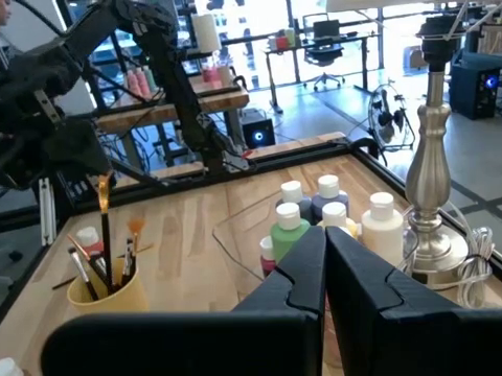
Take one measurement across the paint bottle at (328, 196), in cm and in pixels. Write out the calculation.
Actual size: about 4.9 cm
Endpoints: (312, 200), (346, 193)
Size in the image = sqrt((346 - 312)^2 + (200 - 193)^2) = 35 px
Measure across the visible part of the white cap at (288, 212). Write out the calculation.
Actual size: about 3.1 cm
Endpoints: (288, 203), (288, 229)
Size in the image = 229 - 203 = 26 px
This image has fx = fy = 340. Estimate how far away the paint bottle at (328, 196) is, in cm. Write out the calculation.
Depth = focal length * actual size / size in the image = 340 * 4.9 / 35 = 47.6 cm
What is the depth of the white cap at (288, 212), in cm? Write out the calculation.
Depth = focal length * actual size / size in the image = 340 * 3.1 / 26 = 40.5 cm
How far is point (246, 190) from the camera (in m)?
0.817
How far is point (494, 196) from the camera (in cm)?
213.0
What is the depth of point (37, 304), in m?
0.547
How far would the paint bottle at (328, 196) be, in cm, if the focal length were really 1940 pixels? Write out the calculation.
Depth = focal length * actual size / size in the image = 1940 * 4.9 / 35 = 271.6 cm
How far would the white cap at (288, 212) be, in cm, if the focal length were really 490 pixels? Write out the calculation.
Depth = focal length * actual size / size in the image = 490 * 3.1 / 26 = 58.4 cm
